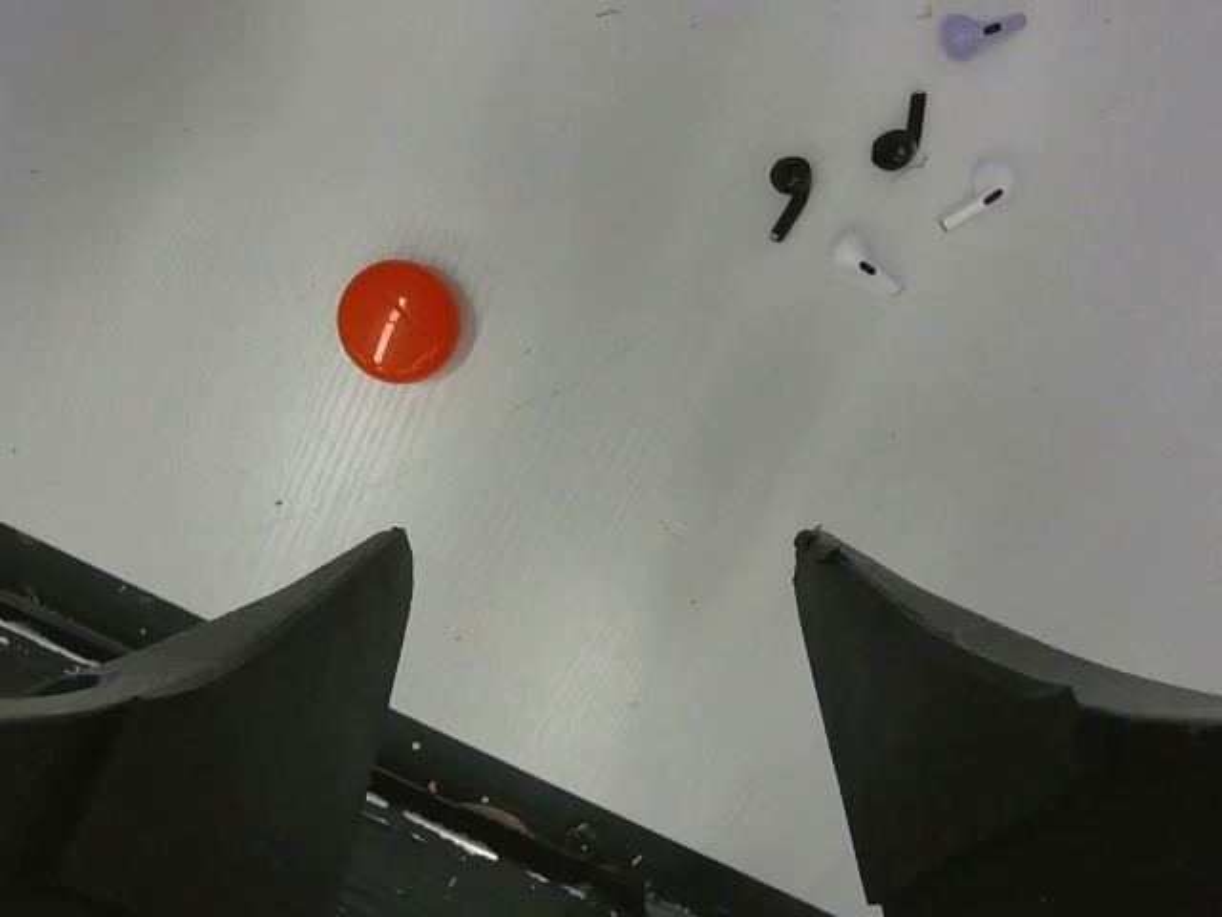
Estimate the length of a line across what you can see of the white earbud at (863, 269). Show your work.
True size ≈ 3.0 cm
Opposite edges: (837, 235), (881, 293)
Size in the image = sqrt((881 - 837)^2 + (293 - 235)^2) = 73 px
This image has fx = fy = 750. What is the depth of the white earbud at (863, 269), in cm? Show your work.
Distance = focal length * true size / size in the image = 750 * 3.0 / 73 = 30.8 cm
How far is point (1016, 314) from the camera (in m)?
0.30
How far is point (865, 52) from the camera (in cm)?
29.3
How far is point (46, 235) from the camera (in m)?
0.31
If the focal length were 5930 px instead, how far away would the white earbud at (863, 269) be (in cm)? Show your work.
Distance = focal length * true size / size in the image = 5930 * 3.0 / 73 = 243.7 cm
